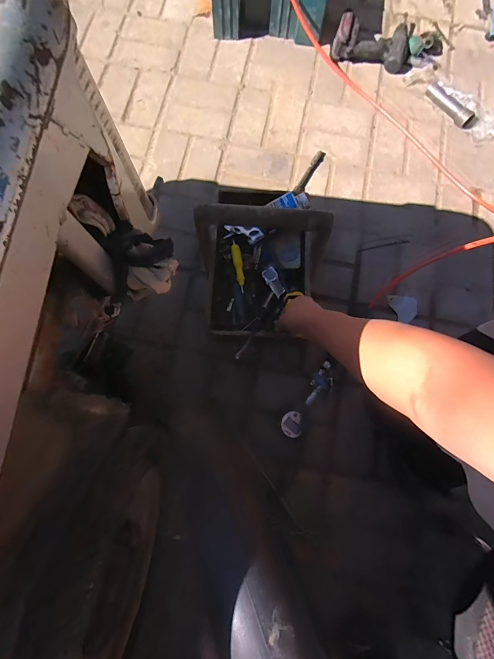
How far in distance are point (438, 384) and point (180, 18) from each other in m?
1.29

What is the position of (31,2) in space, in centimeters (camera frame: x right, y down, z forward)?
(-11.8, -17.9, 18.4)

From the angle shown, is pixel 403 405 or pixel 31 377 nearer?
pixel 403 405

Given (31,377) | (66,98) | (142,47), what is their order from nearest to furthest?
(66,98) < (31,377) < (142,47)

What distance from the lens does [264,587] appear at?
0.26 metres

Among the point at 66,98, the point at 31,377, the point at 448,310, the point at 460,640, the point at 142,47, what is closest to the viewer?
the point at 66,98

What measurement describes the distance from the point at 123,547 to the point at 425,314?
2.634 feet

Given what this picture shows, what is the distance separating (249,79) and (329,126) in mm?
275

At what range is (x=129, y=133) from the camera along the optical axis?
0.91m

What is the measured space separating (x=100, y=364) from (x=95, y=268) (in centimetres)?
39.2

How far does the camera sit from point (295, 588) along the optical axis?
0.30 m

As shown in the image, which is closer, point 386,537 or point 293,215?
point 293,215

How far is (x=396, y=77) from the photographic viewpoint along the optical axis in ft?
3.23

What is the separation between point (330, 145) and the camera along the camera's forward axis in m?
0.93

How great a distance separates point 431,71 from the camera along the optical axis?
95.0 centimetres

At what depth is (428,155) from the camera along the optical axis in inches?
36.89

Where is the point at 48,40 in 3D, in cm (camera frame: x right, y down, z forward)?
(-11.4, -16.5, 19.1)

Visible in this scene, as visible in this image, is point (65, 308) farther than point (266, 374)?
No

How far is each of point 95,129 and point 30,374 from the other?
0.952 ft

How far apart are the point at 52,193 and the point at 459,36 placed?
1.37m

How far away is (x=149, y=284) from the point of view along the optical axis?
34.1 cm

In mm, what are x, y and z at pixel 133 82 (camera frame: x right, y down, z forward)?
(-328, -711, 965)

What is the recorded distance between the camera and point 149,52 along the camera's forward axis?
0.99m
